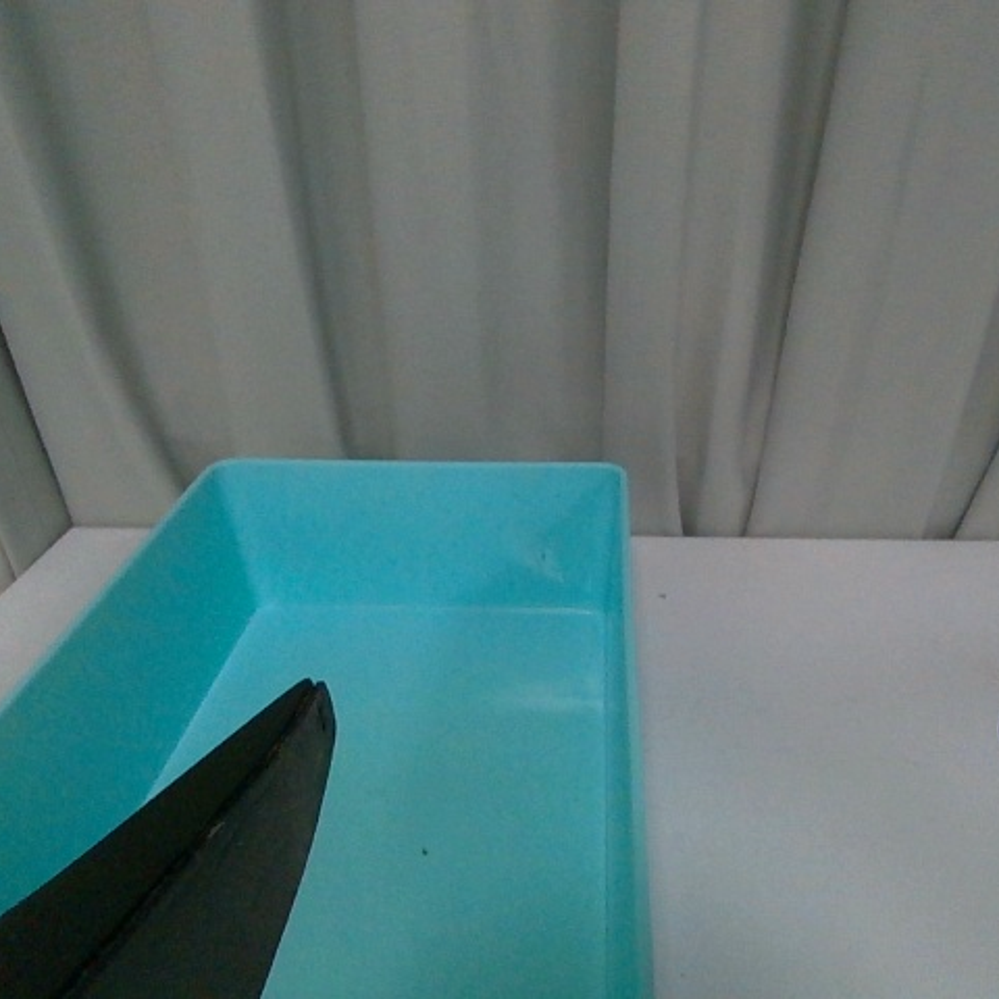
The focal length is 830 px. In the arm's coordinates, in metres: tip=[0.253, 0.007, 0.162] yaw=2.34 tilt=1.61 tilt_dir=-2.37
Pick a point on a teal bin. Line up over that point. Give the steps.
Teal bin: pixel (123, 648)
Going straight down, the gripper lands: below the picture
Gap right in the picture ≈ -0.224 m
Gap up in the picture ≈ 0.239 m
Picture right, in the arm's axes = (cos(yaw), sin(yaw)) = (cos(2.34), sin(2.34)) = (-0.696, 0.718)
Picture up, in the arm's axes = (-sin(yaw), cos(yaw)) = (-0.718, -0.696)
Move = gap right × picture right + gap up × picture up = -0.224 × (-0.696, 0.718) + 0.239 × (-0.718, -0.696) = (-0.016, -0.327) m
Target = tip + move = (0.253, 0.007) + (-0.016, -0.327) = (0.237, -0.320) m
Distance to move = √((-0.016)² + (-0.327)²) = 0.327 m
Lined up before moving (within 0.02 m)? 0.327 ≥ 0.02, so no
